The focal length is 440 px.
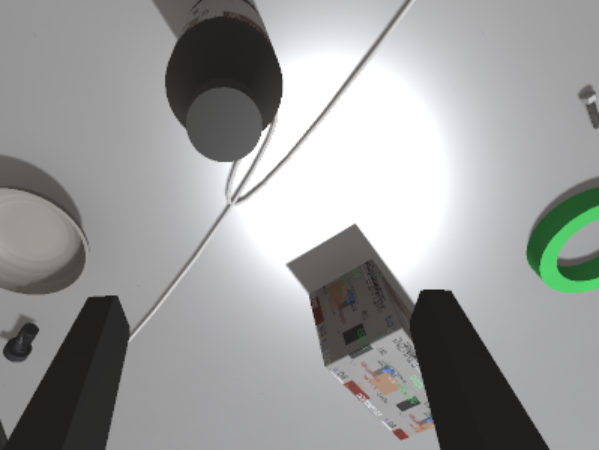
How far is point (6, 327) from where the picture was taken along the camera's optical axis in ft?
1.40

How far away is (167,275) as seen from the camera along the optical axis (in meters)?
0.42

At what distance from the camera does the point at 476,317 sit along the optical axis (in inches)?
19.96

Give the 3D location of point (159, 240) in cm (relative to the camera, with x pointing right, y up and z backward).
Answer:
(-12.9, -1.5, -39.8)

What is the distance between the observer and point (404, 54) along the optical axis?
1.130ft

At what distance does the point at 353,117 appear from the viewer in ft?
1.19

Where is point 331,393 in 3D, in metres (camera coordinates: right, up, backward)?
(0.039, -0.215, -0.551)

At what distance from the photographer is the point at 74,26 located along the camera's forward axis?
0.987 ft

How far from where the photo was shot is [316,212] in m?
0.41

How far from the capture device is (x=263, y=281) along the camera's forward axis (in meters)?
0.44
